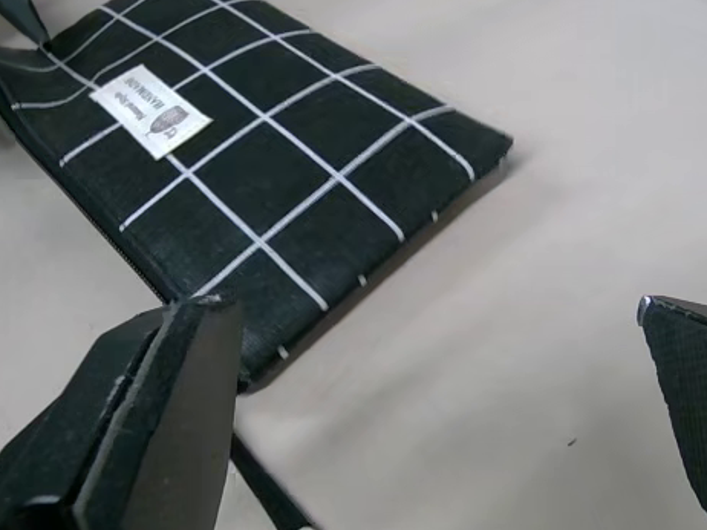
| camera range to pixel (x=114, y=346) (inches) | 2.9 |
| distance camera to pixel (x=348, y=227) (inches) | 8.1 |
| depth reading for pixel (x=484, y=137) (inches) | 8.8 |
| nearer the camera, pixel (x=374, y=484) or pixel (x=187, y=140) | pixel (x=374, y=484) |
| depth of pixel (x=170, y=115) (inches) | 9.6 |
